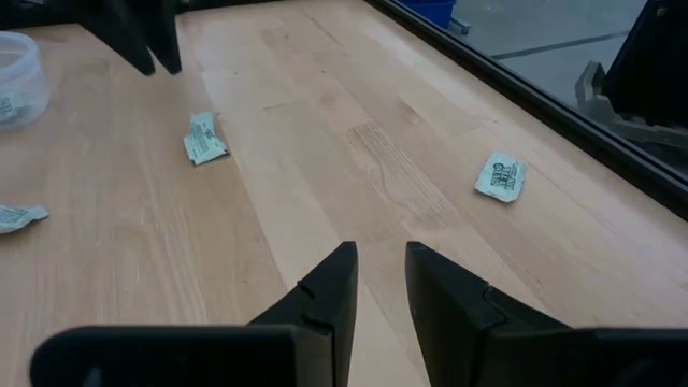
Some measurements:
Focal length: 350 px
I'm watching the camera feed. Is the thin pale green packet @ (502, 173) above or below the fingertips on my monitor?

above

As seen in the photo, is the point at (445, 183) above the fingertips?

yep

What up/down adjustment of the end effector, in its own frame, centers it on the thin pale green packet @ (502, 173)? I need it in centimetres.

down 3.0 centimetres

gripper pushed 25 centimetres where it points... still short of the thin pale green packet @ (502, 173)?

nope

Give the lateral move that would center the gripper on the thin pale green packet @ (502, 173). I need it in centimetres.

right 12.3 centimetres

